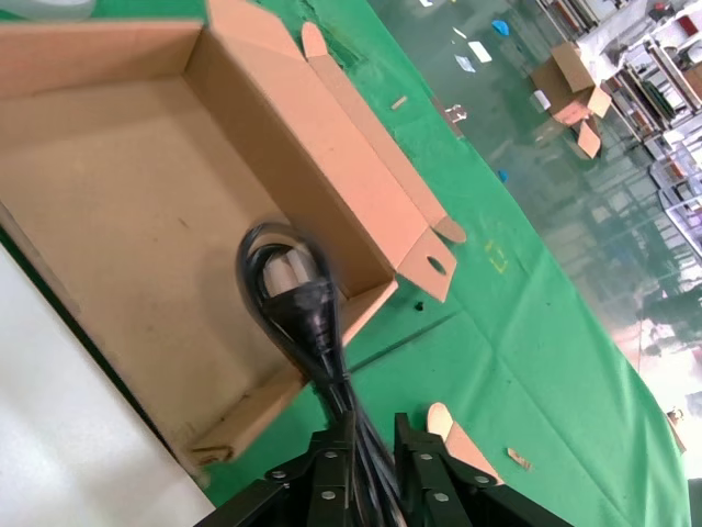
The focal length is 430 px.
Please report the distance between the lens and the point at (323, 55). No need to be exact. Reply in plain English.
The estimated depth of the point at (323, 55) from the camera is 50 centimeters.
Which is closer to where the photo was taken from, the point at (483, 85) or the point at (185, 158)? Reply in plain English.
Looking at the point at (483, 85) and the point at (185, 158), what sits nearer the lens is the point at (185, 158).
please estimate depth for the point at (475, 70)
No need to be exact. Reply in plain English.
The distance between the lens and the point at (475, 70) is 349 centimeters.
